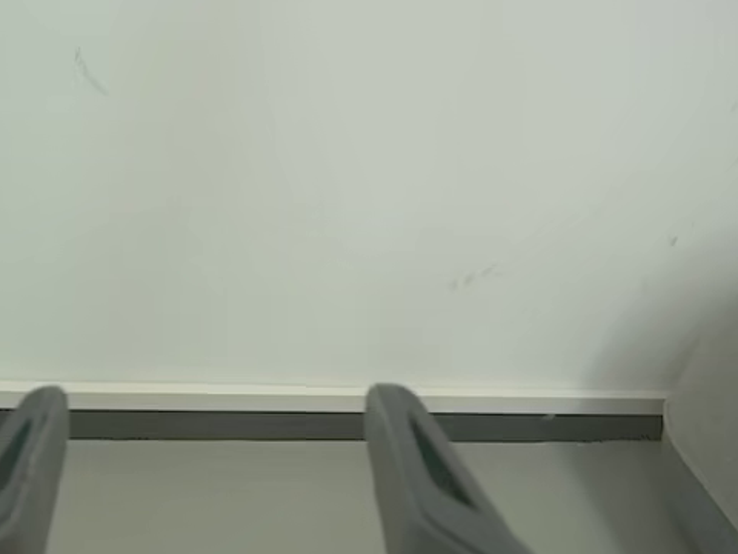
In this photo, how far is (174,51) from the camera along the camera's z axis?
584 mm

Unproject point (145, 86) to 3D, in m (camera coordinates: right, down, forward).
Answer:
(-0.174, -0.149, 0.587)

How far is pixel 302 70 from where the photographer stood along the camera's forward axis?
62.2 cm

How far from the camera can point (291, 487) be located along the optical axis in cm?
74.1

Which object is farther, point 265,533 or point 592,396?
point 592,396

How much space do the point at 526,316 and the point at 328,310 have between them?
207mm

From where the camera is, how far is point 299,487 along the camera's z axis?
743 mm

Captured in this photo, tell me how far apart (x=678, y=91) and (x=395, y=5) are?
27.0 centimetres

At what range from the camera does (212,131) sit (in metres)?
0.62

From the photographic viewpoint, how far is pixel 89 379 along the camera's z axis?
0.69 meters

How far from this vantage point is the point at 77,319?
0.66 meters

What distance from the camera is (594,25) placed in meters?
0.68

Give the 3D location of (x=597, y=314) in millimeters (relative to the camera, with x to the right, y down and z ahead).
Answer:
(228, 42, 831)

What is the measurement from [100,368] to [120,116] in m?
0.24

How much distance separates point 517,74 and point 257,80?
215 millimetres

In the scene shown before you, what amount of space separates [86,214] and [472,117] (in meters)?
0.34

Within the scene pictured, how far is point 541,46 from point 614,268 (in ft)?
0.80

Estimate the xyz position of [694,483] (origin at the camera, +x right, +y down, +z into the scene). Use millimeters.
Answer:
(292, 190, 731)

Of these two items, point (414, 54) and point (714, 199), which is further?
point (714, 199)

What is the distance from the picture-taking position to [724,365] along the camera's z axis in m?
0.72

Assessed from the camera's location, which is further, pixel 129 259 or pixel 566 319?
pixel 566 319
